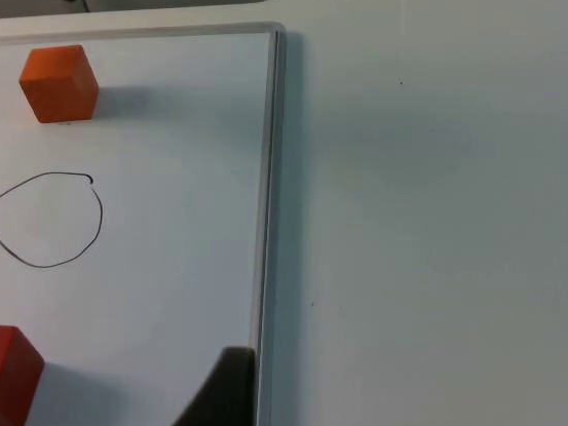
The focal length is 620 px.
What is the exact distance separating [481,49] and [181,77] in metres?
0.29

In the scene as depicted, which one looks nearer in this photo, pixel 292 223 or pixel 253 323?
pixel 253 323

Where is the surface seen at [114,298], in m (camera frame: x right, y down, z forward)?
(-0.123, 0.062, 0.455)

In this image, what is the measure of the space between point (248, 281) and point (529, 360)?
0.641 feet

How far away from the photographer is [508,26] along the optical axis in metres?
0.64

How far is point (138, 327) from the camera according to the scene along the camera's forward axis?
1.434 ft

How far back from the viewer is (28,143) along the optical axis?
1.883 ft

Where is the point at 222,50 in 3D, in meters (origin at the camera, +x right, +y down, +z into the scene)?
(-0.063, -0.166, 0.646)

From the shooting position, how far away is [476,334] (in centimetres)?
41.6

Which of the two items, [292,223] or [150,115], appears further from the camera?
[150,115]

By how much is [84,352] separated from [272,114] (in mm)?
267

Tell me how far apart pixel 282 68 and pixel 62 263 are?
0.946 feet

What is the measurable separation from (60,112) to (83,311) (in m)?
0.22

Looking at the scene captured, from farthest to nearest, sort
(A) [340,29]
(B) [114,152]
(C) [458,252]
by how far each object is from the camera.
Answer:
(A) [340,29] > (B) [114,152] > (C) [458,252]

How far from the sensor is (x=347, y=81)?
0.61m

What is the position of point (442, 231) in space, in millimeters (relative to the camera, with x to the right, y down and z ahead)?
(120, 14, 476)

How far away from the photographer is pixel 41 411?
15.83 inches

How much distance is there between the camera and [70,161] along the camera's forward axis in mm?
552

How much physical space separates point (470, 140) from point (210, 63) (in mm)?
268

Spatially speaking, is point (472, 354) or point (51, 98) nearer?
point (472, 354)

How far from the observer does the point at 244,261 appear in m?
0.47

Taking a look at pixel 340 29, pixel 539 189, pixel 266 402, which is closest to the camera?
pixel 266 402

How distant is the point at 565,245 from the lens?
17.99 inches
